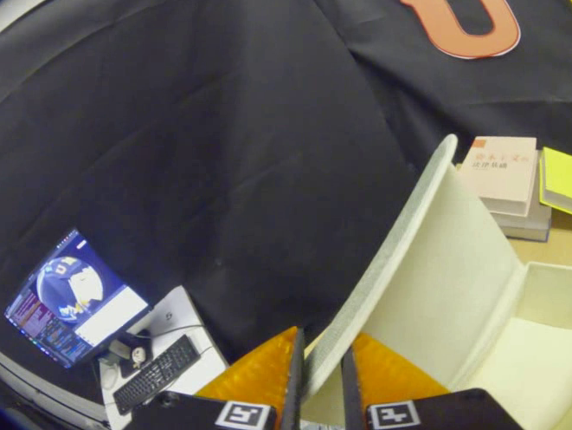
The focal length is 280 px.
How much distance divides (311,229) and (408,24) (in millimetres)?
810

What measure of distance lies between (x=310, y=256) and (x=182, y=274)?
420 mm

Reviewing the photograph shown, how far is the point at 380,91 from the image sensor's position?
0.825 meters

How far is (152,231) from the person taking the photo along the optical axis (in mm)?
747

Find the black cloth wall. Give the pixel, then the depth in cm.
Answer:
(178,138), 70.7 cm

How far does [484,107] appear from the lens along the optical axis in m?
0.585

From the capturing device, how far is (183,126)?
701 mm

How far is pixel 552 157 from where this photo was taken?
363 millimetres

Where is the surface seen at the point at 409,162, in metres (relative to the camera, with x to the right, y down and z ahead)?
(0.455, -0.226, 0.949)

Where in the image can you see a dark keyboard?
[156,372]

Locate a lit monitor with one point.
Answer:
[74,300]

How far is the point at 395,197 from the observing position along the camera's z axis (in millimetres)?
962

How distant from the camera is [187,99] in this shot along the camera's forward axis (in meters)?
0.682

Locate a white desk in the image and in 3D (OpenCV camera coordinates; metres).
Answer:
(183, 317), at (-0.294, 0.323, 0.694)

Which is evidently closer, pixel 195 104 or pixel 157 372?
pixel 157 372

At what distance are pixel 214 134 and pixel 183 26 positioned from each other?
0.429 metres

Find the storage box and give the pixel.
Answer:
[541,347]

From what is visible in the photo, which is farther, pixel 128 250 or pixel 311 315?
pixel 311 315

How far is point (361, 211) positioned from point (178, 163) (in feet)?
2.006

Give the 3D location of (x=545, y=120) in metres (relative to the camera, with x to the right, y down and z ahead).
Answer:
(0.667, -0.292, 0.444)

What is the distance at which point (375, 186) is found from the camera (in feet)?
3.032

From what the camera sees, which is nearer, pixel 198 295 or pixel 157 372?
pixel 157 372
